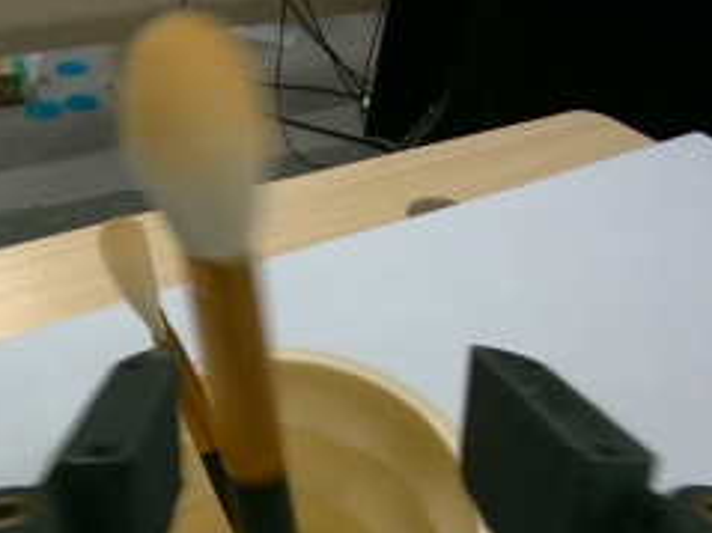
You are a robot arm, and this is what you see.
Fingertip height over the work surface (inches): 5
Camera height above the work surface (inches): 8
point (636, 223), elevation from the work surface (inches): 0
